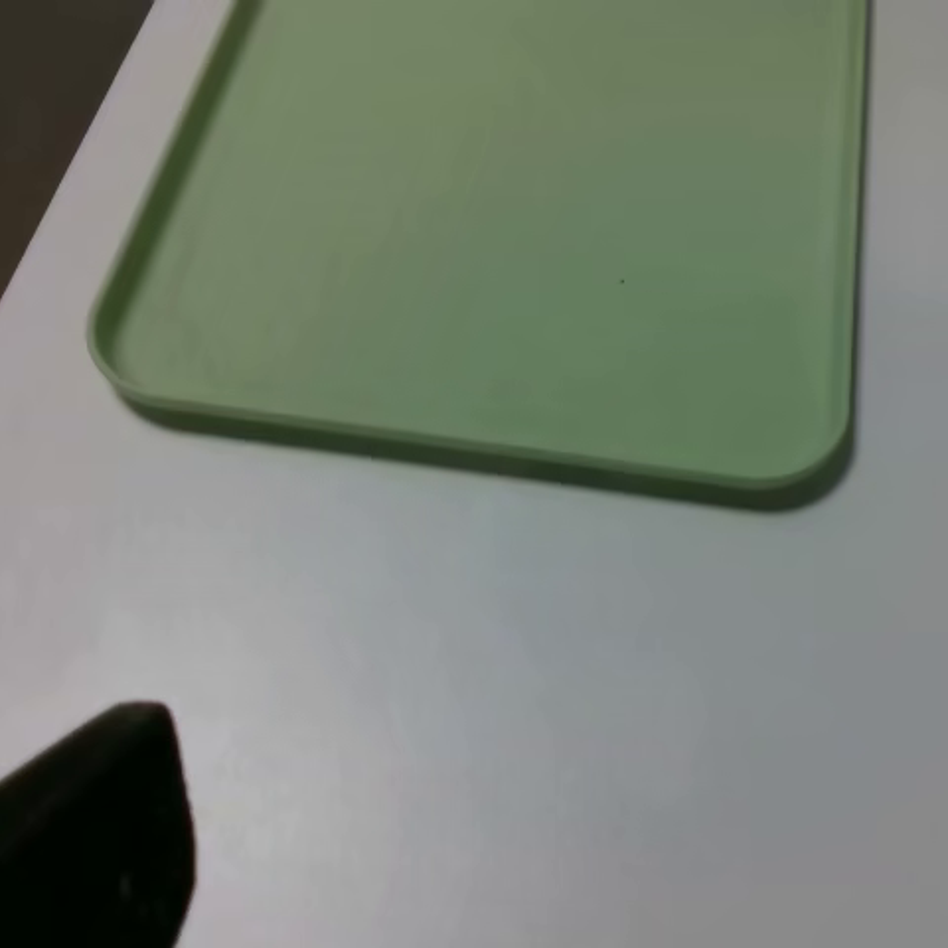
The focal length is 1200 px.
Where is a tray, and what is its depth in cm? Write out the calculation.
Position in the image: (506, 220)
Endpoints: (136, 221), (858, 256)
Apparent size = √((858 − 136)² + (256 − 221)²) = 723 px
True size ≈ 27.0 cm
Distance from the camera = focal length × true size ÷ apparent size = 1200 × 27.0 ÷ 723 = 44.8 cm
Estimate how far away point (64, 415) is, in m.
0.407
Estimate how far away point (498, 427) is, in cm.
41.2
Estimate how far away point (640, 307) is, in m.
0.445
